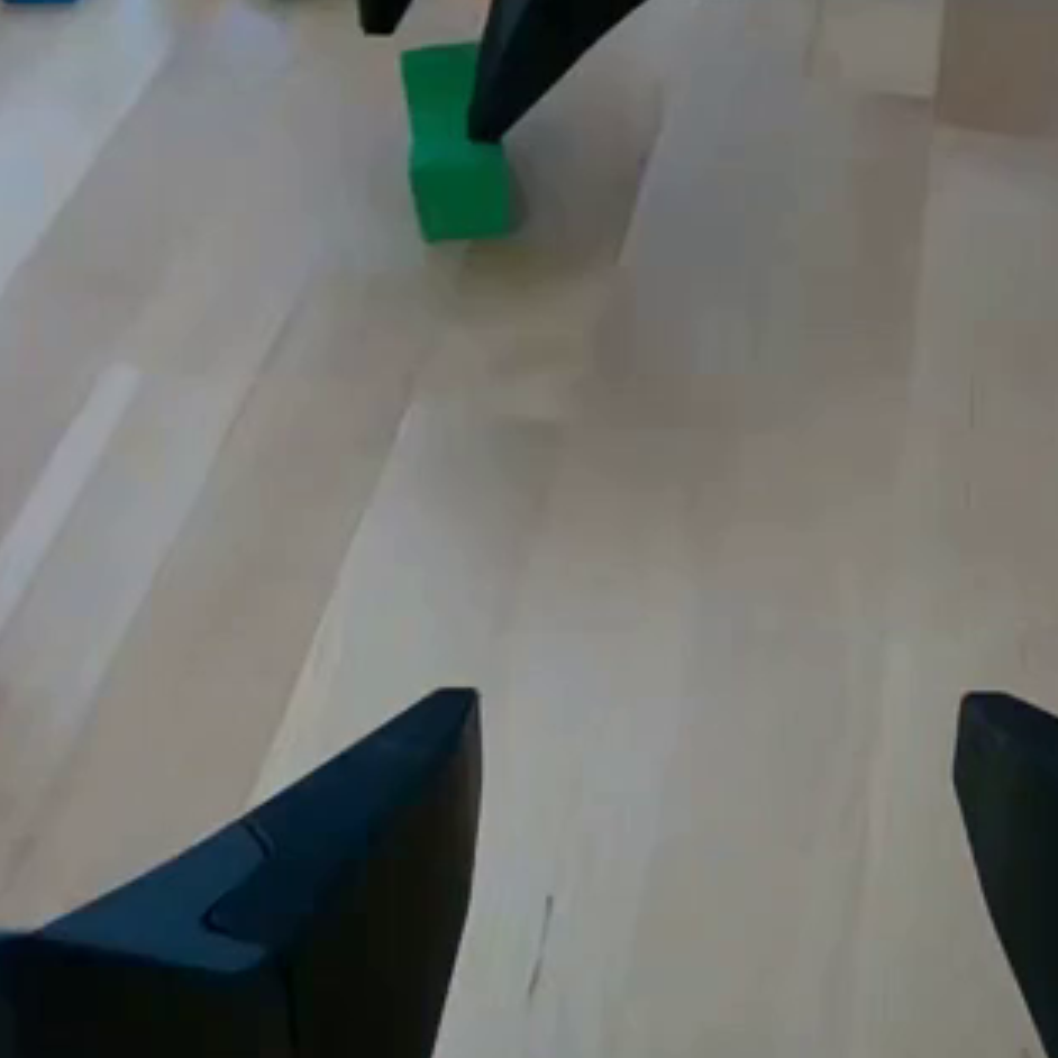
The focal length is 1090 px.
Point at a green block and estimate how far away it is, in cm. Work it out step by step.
Position in the image: (459, 166)
Edge pixels: (441, 49), (468, 236)
Apparent span = sqrt((468 - 441)^2 + (236 - 49)^2) = 189 px
True span: about 6.1 cm
Depth = focal length * true span / apparent span = 1090 * 6.1 / 189 = 35.2 cm
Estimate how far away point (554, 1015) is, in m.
0.23
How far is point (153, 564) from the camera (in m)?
0.28
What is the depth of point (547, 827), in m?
0.25
